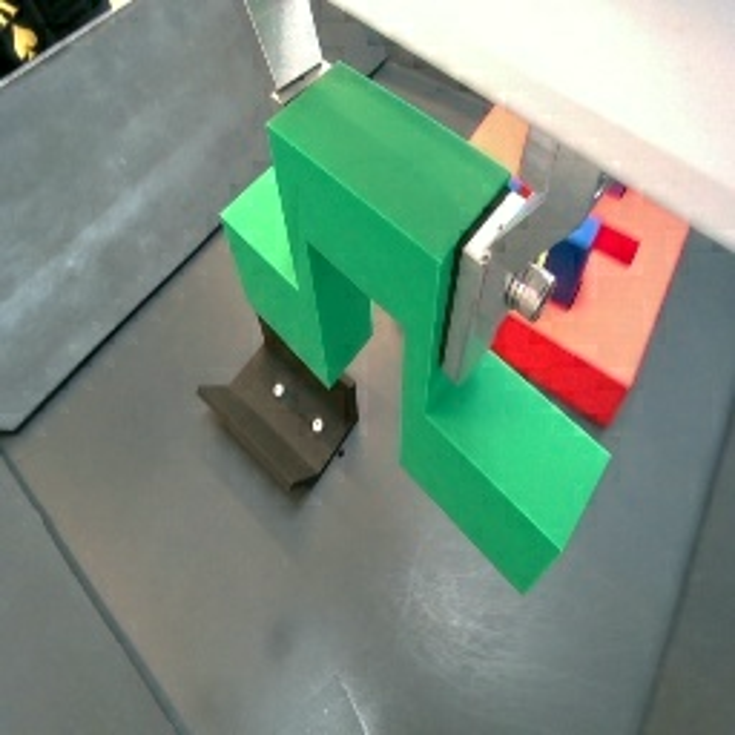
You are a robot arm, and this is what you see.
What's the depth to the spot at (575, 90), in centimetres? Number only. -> 6.3
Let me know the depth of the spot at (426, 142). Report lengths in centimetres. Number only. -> 11.8
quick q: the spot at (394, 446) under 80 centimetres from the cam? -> yes
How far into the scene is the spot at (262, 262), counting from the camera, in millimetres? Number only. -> 187
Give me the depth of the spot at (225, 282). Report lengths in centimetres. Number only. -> 51.5
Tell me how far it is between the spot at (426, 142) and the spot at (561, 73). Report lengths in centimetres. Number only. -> 5.7
